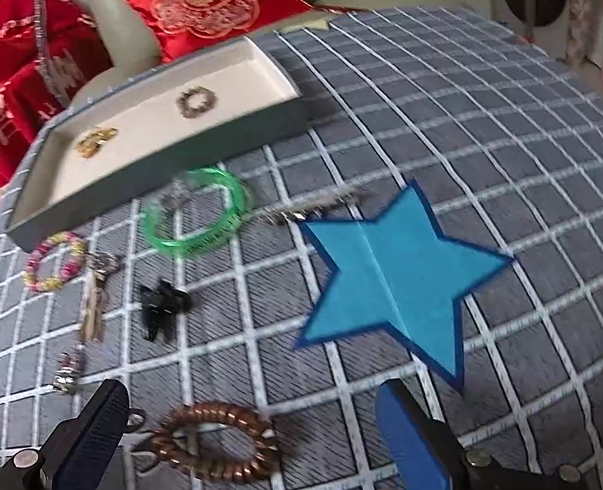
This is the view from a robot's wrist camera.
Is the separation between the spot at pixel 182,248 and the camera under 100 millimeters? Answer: no
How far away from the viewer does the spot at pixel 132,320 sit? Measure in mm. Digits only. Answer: 203
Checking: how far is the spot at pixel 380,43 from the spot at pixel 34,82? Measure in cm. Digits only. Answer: 90.9
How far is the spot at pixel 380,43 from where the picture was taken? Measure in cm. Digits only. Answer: 39.5
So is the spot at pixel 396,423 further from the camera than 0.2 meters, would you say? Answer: no
